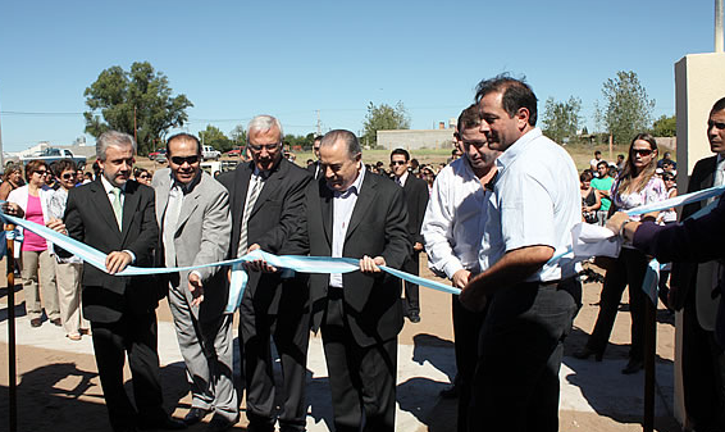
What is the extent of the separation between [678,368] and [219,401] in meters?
3.57

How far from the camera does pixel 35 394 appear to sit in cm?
513

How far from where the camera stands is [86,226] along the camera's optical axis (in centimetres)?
405

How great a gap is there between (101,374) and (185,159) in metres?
1.69

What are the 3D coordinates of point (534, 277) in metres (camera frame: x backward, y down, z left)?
(-2.64, 0.29, -0.81)

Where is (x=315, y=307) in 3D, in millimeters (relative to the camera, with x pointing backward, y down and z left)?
(-3848, 628, 323)

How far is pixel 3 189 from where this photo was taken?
11244 mm

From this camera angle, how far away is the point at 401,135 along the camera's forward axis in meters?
66.8

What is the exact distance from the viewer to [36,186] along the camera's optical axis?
7638 millimetres

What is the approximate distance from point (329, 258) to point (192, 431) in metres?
1.96

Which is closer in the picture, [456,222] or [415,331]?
[456,222]

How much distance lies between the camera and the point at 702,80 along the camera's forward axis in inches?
154

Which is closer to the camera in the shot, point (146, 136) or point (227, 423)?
point (227, 423)

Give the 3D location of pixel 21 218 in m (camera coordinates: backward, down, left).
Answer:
(-4.23, 0.02, 2.61)

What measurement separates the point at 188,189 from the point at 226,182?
0.34 metres

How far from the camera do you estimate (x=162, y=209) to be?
4310 millimetres

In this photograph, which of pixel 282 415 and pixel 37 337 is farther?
pixel 37 337

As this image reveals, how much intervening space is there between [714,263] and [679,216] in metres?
0.74

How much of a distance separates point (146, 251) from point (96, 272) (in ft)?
1.20

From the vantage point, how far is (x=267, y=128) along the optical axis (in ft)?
13.6

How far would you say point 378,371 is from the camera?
3.76 m

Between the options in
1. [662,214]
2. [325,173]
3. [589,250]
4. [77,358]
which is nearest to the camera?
[589,250]

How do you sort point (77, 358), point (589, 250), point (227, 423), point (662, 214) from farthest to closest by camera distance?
1. point (77, 358)
2. point (662, 214)
3. point (227, 423)
4. point (589, 250)
